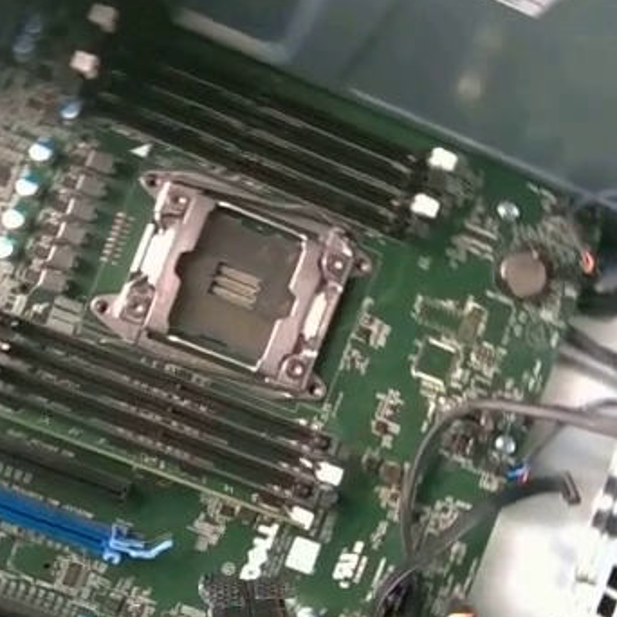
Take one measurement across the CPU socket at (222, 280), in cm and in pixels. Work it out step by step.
Physical span ≈ 8.5 cm
Edge pixels: (137, 250), (330, 320)
Apparent span = √((330 − 137)² + (320 − 250)²) = 205 px
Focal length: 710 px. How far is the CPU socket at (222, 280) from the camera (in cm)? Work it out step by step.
Depth = focal length × physical span ÷ apparent span = 710 × 8.5 ÷ 205 = 29.4 cm
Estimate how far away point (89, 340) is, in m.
0.29
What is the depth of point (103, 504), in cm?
29.2
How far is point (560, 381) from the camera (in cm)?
32.7
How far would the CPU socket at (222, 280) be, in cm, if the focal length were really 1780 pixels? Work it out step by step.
Depth = focal length × physical span ÷ apparent span = 1780 × 8.5 ÷ 205 = 73.8 cm
